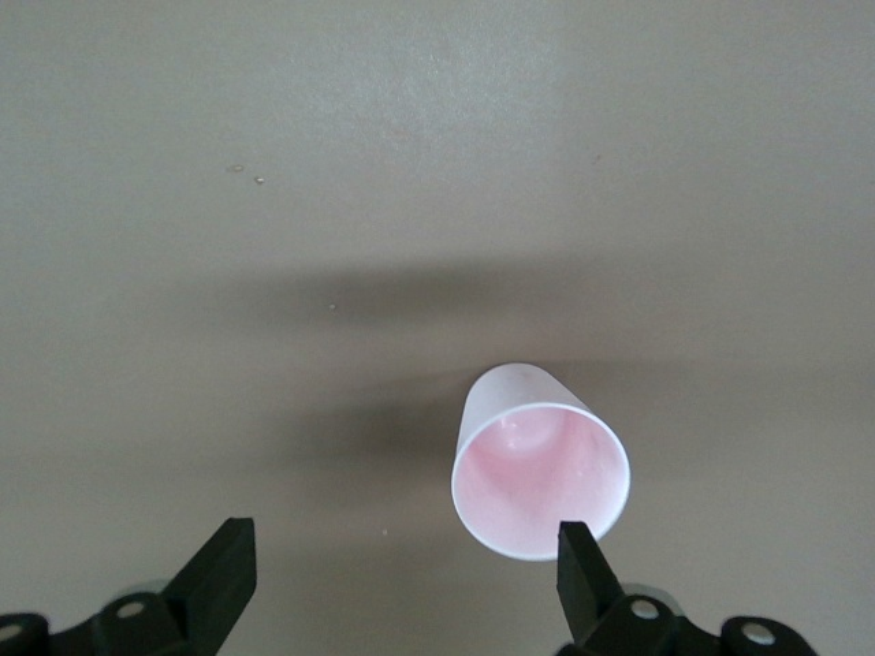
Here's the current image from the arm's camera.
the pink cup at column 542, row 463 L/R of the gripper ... Right.
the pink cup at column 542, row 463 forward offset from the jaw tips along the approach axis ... 12.3 cm.
